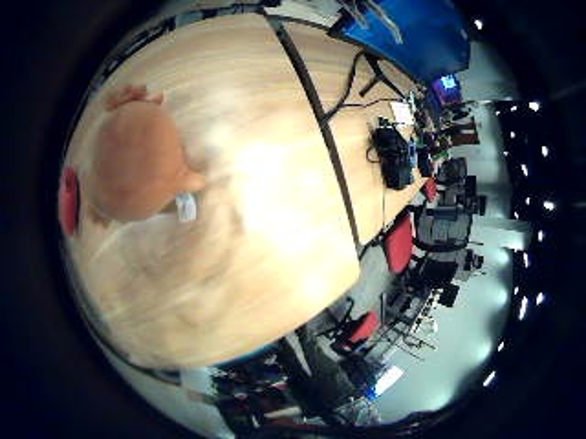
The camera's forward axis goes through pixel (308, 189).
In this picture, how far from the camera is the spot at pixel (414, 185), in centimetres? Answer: 54.5 cm
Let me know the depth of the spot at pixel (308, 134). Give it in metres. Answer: 0.214 m
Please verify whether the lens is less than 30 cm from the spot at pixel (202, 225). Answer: yes
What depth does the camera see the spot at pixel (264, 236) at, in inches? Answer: 7.5 in
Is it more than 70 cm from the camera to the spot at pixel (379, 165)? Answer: no
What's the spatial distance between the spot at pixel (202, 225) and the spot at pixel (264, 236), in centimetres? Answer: 8.7 cm
